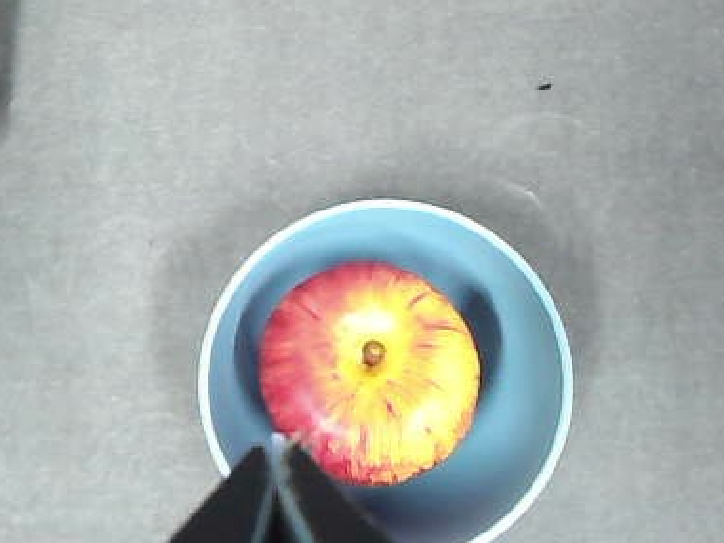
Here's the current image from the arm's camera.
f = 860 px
| the spot at 25,313 depth (from camera) | 0.356 m |
| d(the spot at 389,105, the spot at 703,42) | 0.124 m |
| lens-to-red-yellow apple at 370,370 distance | 0.273 m |
| depth reading for the blue bowl at 522,420 | 0.294 m |
| the blue bowl at 522,420 / the red-yellow apple at 370,370 distance | 0.058 m |
| the spot at 0,90 depth value | 0.383 m |
